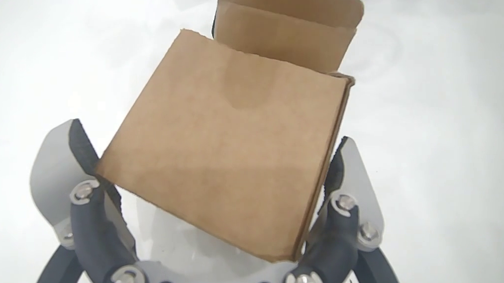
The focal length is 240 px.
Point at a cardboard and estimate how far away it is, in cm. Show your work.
Pixel: (226, 140)
Opposite edges: (152, 74), (336, 137)
Size in pixels = sqrt((336 - 152)**2 + (137 - 74)**2) = 194 px
Actual size ~ 8.3 cm
Depth = focal length * actual size / size in pixels = 240 * 8.3 / 194 = 10.3 cm
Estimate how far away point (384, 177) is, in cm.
15.4
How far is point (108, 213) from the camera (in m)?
0.081
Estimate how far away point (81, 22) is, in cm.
25.0
